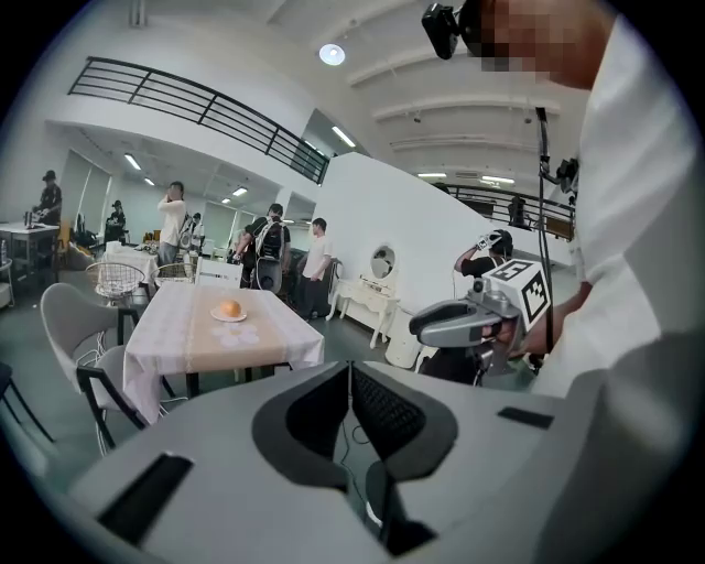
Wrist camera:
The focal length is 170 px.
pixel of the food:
(x=230, y=308)
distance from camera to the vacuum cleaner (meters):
not in this picture
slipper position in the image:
slipper not found
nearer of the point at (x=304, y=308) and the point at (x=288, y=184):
point at (x=304, y=308)
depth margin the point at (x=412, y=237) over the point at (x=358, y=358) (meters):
0.58
